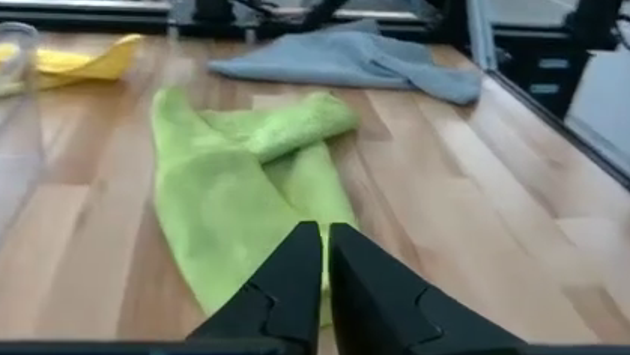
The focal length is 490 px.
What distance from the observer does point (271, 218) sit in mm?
330

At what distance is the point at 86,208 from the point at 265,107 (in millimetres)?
225

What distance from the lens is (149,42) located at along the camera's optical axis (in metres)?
0.648

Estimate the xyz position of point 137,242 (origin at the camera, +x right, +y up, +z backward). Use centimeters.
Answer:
(-11.7, -4.3, -31.7)

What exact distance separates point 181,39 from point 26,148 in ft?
1.078

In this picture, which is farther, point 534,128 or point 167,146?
point 534,128

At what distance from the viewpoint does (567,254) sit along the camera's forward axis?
0.351 meters

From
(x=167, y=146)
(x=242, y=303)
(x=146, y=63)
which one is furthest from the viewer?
(x=146, y=63)

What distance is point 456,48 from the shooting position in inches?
29.46

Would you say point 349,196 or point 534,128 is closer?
point 349,196

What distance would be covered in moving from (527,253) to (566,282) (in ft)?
0.099

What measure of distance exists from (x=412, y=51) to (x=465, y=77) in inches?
3.32

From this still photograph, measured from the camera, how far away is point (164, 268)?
0.300 metres

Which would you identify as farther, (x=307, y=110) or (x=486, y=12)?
(x=486, y=12)

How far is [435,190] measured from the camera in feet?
1.335

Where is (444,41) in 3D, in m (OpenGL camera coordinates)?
(0.199, 0.211, -0.757)

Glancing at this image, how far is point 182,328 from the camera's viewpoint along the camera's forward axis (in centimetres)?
26.3

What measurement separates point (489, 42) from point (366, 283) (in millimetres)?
681

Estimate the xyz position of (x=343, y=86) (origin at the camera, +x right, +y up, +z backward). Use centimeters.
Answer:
(3.3, 10.8, -57.8)

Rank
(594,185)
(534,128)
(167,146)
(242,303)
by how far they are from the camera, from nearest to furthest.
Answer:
(242,303), (167,146), (594,185), (534,128)

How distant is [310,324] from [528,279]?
30.2cm

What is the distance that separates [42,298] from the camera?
269 millimetres

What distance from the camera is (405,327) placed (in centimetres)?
6.3
